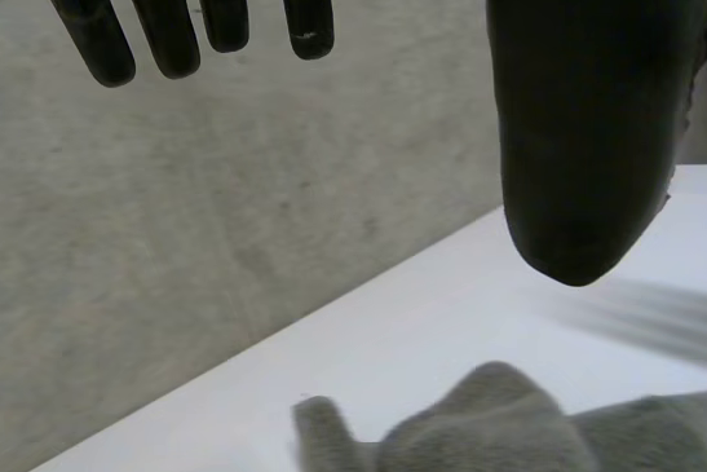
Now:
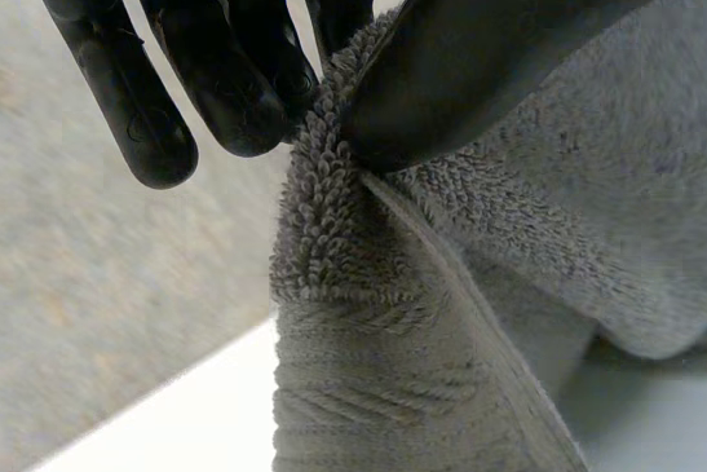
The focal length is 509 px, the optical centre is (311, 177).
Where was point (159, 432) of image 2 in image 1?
out of view
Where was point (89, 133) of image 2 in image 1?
[8, 163]
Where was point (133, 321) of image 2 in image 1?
[39, 373]
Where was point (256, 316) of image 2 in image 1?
[180, 372]
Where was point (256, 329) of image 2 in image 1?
[179, 386]
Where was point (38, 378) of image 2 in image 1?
out of view
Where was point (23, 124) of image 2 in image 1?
out of view
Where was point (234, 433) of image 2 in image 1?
out of view
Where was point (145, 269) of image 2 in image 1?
[58, 316]
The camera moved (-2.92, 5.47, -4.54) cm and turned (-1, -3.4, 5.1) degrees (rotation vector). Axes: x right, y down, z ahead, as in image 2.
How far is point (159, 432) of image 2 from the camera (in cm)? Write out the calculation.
Same point in image 1: out of view, so can't triangulate
Depth ≈ 54.9 cm
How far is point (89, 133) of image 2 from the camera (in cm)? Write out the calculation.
Same point in image 1: (8, 163)
Lens distortion: small
With the camera's turn undone = (8, 163) rotated by (1, 3.4, -5.1) degrees = (47, 180)
Parallax in y = 180 - 133 = 47 px
Pixels from centre = 180 - 177 = 3 px
Depth = (focal length × move down - pixels from centre × move ahead) / parallax = (509 × 5.47 - 3 × (-4.54)) / 47 = (2784.23 - (-13.62)) / 47 = 2797.85 / 47 = 59.5 cm
